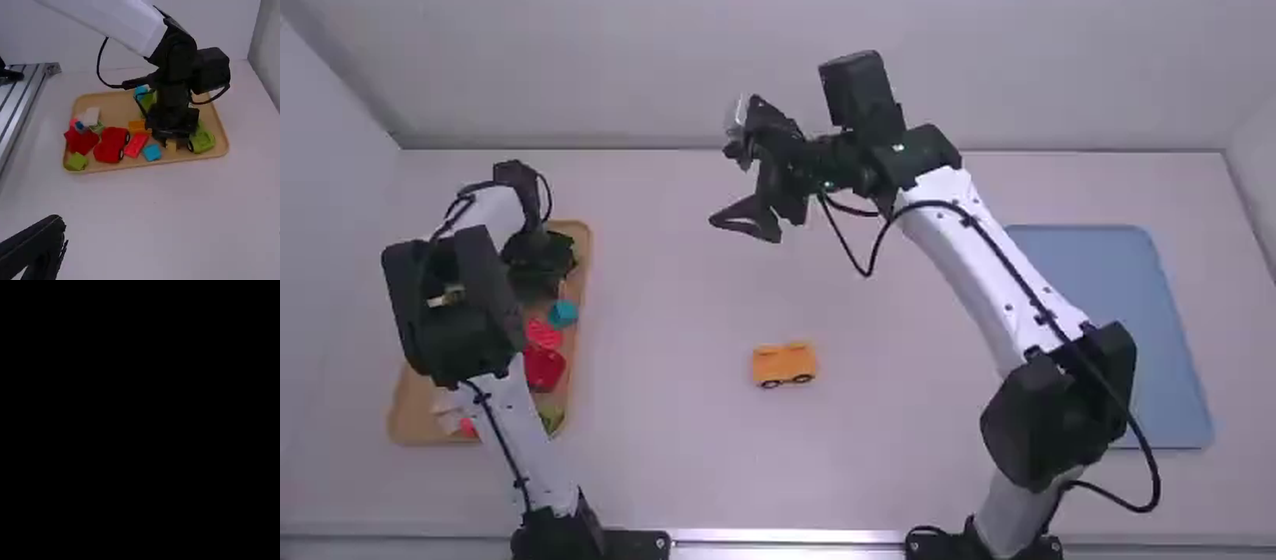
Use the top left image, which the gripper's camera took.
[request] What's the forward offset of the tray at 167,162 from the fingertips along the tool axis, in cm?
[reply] 36.8 centimeters
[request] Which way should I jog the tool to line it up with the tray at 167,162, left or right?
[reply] left
